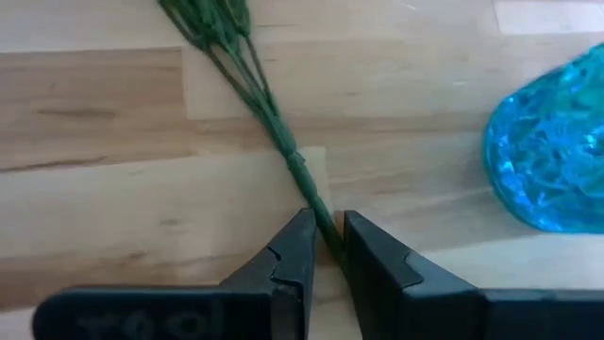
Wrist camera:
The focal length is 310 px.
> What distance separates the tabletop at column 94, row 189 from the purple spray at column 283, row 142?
roughly 66 millimetres
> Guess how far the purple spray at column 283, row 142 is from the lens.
roughly 110 millimetres
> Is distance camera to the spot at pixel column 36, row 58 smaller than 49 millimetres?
nope
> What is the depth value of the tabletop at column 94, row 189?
roughly 103 millimetres
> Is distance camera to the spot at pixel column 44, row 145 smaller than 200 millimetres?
yep
